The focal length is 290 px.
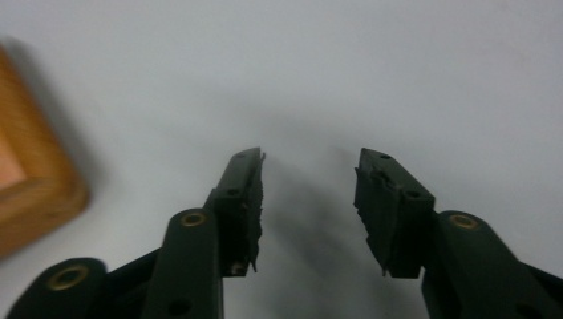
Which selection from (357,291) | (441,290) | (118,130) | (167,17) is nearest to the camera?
(441,290)

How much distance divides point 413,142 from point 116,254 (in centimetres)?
13.3

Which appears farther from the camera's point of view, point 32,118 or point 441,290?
point 32,118

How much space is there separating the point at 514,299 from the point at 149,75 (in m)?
0.162

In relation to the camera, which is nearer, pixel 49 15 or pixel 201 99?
pixel 201 99

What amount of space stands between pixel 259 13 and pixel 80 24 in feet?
0.342

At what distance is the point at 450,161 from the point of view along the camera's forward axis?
0.414 ft

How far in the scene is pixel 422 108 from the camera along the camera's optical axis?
138 mm

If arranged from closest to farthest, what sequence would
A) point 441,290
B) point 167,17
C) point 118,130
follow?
point 441,290
point 118,130
point 167,17

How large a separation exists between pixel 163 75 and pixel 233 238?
0.360ft

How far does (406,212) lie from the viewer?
0.071 meters

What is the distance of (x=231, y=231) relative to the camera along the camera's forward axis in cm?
7.4

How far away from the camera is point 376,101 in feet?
0.458

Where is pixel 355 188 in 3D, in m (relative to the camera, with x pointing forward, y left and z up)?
(0.122, -0.031, -0.012)

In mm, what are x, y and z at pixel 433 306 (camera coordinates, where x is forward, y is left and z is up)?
(67, -35, -34)

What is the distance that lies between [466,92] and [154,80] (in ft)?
0.514

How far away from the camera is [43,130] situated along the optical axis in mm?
115

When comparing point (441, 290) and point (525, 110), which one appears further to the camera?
point (525, 110)

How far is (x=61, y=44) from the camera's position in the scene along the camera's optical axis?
0.523 ft

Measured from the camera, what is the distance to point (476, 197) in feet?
0.391

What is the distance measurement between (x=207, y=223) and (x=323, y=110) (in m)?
0.088

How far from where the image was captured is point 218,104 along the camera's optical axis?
141 millimetres

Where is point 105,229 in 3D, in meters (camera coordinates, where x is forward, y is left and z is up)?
(0.116, 0.071, -0.028)
